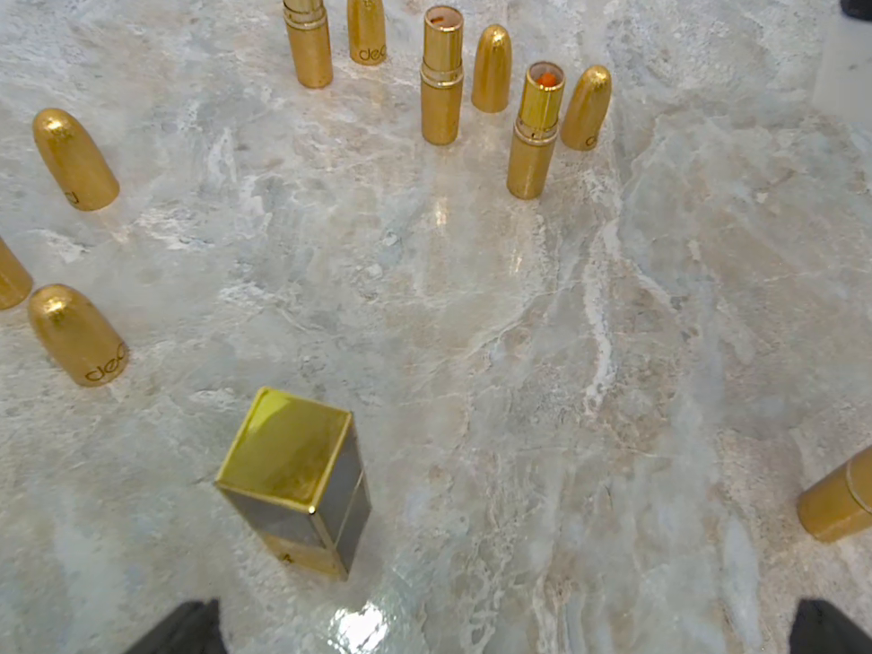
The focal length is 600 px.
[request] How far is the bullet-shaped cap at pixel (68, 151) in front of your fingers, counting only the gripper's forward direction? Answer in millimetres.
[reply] 166 millimetres
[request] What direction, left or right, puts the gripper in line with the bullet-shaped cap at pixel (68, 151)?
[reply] Left
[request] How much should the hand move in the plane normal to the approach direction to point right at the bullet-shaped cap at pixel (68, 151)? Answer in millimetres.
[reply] Left 169 millimetres, up 24 millimetres
